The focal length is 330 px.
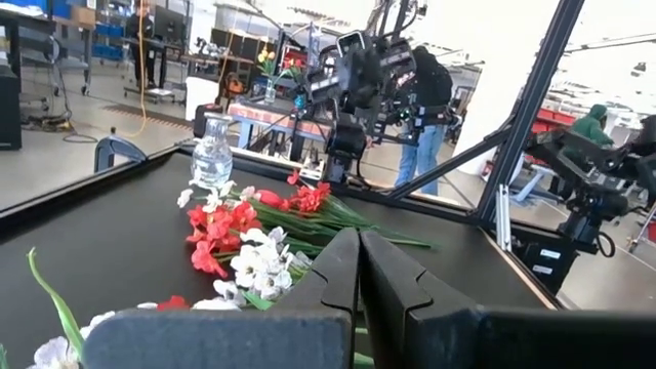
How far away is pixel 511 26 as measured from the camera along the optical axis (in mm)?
3922

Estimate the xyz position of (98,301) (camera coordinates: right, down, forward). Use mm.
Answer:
(-213, 105, 303)

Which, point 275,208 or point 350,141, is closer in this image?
point 275,208

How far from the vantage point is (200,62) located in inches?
173.37

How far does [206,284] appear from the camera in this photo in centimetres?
36.1

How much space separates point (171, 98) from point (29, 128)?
6.214ft

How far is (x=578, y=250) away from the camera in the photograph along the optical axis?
2.579ft

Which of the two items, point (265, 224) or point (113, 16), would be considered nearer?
point (265, 224)

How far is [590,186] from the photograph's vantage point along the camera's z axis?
0.736m

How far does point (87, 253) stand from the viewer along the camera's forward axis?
365 mm

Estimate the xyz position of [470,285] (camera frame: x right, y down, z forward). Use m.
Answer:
(0.212, 0.147, 0.498)

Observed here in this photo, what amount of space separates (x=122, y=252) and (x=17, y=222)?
132 mm

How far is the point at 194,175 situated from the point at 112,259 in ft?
0.881

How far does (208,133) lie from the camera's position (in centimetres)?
59.9

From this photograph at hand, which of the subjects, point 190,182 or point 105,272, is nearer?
point 105,272

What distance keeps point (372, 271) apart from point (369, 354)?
272 millimetres

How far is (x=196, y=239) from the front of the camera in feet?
1.401

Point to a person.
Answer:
(422, 97)
